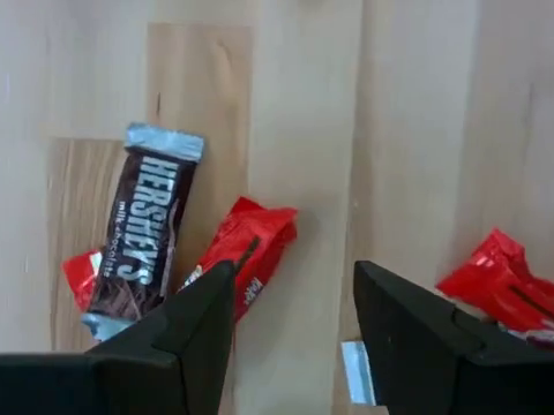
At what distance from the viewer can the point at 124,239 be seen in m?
0.146

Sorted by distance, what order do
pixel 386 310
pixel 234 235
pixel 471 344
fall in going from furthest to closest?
pixel 234 235, pixel 386 310, pixel 471 344

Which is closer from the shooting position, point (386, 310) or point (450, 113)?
point (386, 310)

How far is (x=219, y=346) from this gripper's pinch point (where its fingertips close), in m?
0.034

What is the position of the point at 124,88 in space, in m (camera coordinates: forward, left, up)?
(0.152, 0.064, 0.050)

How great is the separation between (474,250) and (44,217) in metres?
0.189

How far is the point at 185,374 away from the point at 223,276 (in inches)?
1.35

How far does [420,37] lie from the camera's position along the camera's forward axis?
15.4 centimetres

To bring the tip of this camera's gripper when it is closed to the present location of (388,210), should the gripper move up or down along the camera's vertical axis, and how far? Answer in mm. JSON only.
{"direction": "up", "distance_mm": 19}

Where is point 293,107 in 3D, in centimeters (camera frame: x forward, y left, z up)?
(15.6, -0.7, 4.1)

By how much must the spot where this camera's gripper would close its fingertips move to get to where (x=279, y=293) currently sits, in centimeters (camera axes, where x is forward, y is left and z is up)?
(5.7, 0.4, -1.8)

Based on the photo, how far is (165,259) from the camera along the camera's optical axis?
0.487 ft

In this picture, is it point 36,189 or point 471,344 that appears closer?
point 471,344

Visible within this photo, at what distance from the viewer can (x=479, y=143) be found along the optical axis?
0.527 feet

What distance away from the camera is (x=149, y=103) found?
154 millimetres

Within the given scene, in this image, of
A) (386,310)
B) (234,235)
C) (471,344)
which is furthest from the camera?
(234,235)

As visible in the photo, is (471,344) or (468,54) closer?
(471,344)

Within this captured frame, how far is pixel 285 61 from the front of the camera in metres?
0.153

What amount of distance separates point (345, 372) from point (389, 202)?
0.081 meters

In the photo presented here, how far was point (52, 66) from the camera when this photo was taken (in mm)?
150

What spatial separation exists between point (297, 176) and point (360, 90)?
44 mm

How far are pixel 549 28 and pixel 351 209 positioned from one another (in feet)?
0.354

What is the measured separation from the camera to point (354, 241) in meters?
0.165

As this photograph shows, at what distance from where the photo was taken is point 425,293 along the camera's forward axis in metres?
0.084

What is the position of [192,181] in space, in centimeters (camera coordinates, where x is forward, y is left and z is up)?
(15.8, 3.6, 1.1)

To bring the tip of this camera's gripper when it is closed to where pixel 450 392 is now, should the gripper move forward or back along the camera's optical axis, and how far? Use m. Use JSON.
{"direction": "back", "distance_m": 0.048}
